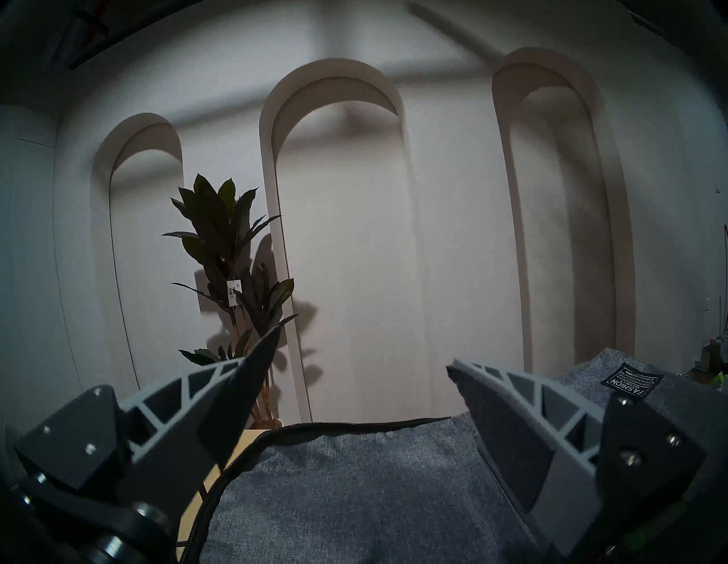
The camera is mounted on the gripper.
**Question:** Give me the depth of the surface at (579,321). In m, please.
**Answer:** 1.58 m

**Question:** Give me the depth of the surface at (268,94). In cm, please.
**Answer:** 141 cm

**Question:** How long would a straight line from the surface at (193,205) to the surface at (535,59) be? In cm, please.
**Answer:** 212 cm

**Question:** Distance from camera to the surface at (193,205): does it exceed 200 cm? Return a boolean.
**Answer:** false

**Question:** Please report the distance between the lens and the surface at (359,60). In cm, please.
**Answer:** 138 cm

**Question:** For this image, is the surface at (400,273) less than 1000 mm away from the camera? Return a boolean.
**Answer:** false

